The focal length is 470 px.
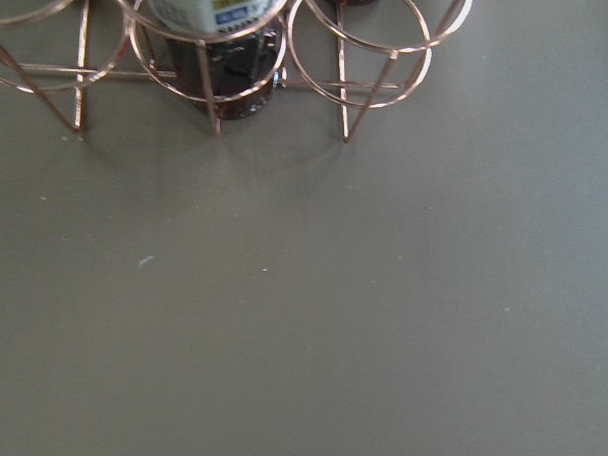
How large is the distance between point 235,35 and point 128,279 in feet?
0.551

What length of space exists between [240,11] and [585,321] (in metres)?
0.304

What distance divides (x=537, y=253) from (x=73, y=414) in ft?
1.061

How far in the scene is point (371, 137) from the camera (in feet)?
1.113

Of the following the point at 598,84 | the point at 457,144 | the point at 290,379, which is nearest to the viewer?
the point at 290,379

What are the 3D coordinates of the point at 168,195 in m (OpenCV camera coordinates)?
(-0.089, -0.021, 0.314)

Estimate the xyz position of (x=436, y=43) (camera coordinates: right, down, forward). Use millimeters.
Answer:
(64, -89, 228)

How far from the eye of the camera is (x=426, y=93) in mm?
351

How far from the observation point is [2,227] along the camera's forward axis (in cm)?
29.8

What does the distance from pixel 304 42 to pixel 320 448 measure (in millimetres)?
279

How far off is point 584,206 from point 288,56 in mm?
243

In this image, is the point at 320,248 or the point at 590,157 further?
the point at 590,157

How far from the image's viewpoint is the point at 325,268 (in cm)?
31.8

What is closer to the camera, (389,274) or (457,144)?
(389,274)

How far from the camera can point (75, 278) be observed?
0.298m

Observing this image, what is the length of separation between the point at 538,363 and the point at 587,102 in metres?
0.204

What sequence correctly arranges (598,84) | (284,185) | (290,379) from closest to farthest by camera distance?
(290,379) → (284,185) → (598,84)

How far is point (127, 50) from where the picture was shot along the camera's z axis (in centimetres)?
33.0

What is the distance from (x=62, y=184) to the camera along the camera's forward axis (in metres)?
0.307

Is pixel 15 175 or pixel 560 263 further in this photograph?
pixel 560 263

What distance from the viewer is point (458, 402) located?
311 mm

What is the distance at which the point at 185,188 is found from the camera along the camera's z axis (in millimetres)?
317

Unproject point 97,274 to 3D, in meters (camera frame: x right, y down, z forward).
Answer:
(-0.130, 0.029, 0.300)
